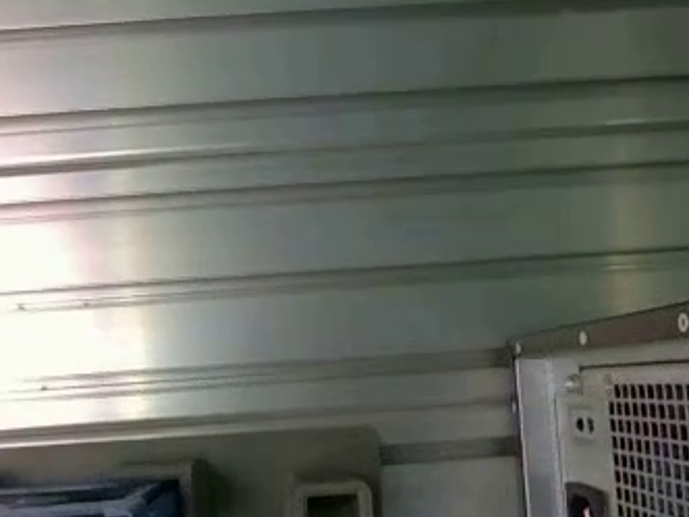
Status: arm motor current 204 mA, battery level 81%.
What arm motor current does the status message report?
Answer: The arm motor current is 204 mA.
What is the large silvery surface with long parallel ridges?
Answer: A ribbed metal surface.
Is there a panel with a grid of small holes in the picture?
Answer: Yes, at the lower right.
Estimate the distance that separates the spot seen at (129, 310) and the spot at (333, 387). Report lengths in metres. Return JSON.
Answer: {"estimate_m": 0.097}
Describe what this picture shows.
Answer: A shiny, ridged metal surface fills most of the view, with a grey metal casing with a perforated panel at the lower right and a grey-brown piece with a dark blue item along the bottom left.
